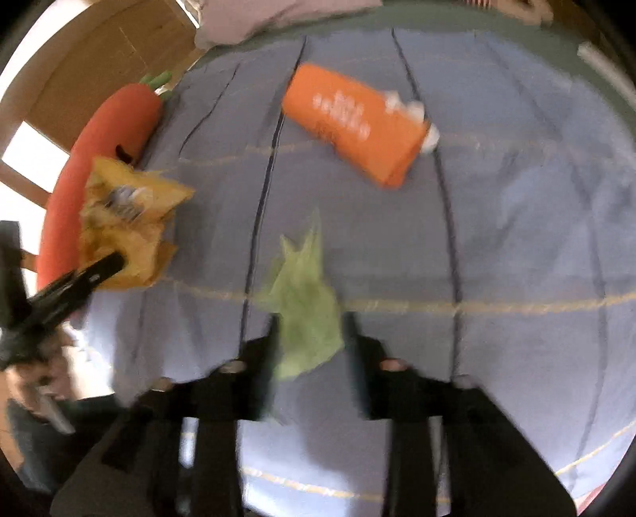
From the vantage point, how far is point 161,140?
0.352m

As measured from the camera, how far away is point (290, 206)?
21.0 cm

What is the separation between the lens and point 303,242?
195 millimetres

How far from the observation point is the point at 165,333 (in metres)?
0.211

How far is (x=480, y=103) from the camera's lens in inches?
7.22

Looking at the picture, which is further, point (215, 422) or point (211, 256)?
point (211, 256)

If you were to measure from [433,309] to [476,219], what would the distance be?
7.8 centimetres

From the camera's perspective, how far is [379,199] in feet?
0.613

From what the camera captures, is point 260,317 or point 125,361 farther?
point 125,361

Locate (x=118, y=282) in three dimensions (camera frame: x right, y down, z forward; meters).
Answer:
(-0.185, 0.023, 0.175)

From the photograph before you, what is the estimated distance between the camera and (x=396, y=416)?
56 mm

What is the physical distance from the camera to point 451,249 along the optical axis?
15.7cm

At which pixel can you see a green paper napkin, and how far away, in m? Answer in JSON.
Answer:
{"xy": [306, 286], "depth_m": 0.179}

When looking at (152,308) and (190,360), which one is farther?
(152,308)

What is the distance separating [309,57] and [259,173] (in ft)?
0.821

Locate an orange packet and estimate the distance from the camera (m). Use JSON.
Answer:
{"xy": [353, 119], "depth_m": 0.172}

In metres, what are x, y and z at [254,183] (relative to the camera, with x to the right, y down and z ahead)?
(-0.061, -0.076, 0.233)

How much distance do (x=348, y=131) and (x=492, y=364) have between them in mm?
206

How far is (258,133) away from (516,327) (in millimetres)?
318
